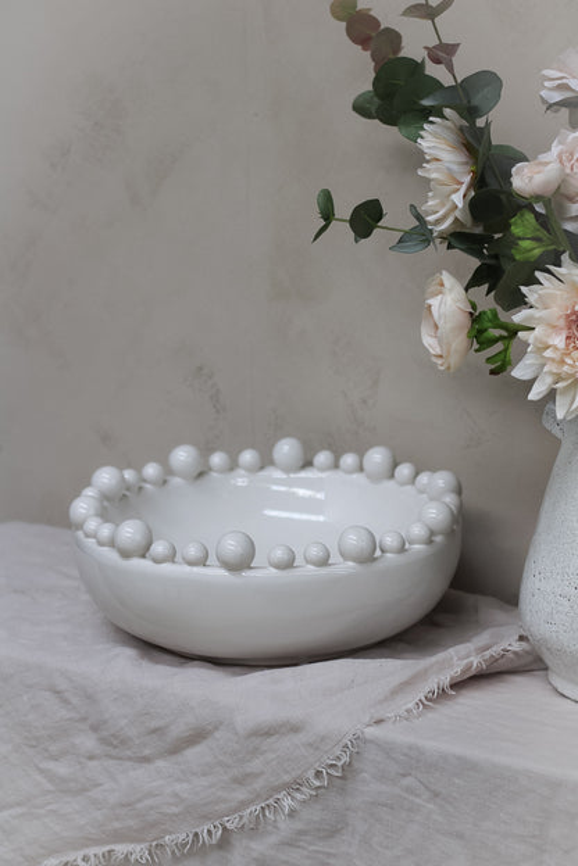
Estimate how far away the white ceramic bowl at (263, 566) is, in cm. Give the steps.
Endpoints: (78, 566), (460, 539)
Real span: about 29.5 cm
Span in pixels = sqrt((460 - 78)^2 + (566 - 539)^2) = 383 px
Focal length: about 1930 px
Depth = focal length * real span / span in pixels = 1930 * 29.5 / 383 = 148.7 cm
